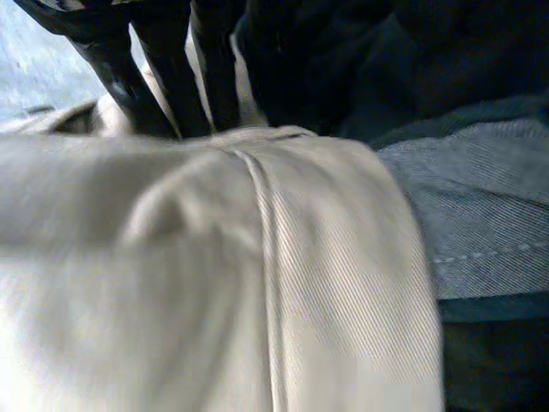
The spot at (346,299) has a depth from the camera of 67 mm.
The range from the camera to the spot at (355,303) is 67 mm.
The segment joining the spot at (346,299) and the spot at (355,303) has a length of 2 mm.
